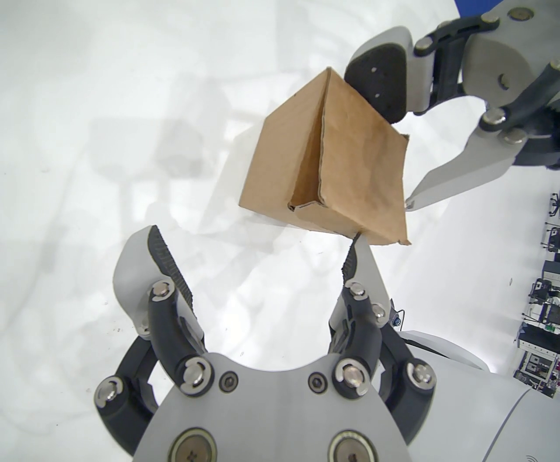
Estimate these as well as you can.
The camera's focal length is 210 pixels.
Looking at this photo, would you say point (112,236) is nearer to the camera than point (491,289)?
yes

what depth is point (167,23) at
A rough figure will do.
0.14m

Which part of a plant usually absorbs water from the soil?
The roots

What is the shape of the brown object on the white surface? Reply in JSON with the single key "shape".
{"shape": "box"}

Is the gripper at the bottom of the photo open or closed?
The gripper is open, with its two fingers spread apart.

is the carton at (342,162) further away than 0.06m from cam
yes

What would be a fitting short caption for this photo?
Two robot grippers near a cardboard box

